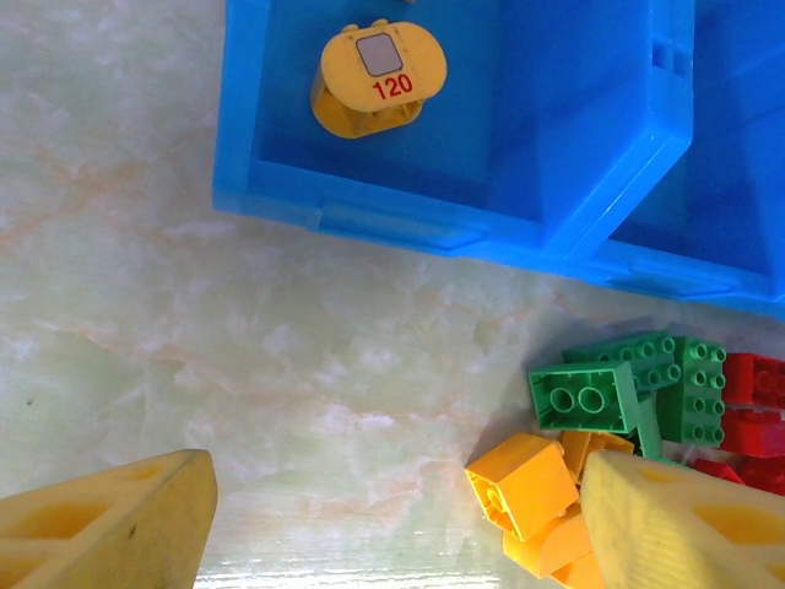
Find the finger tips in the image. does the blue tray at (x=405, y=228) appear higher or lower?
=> higher
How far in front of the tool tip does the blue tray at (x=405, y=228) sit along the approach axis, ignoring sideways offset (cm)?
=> 12.6 centimeters
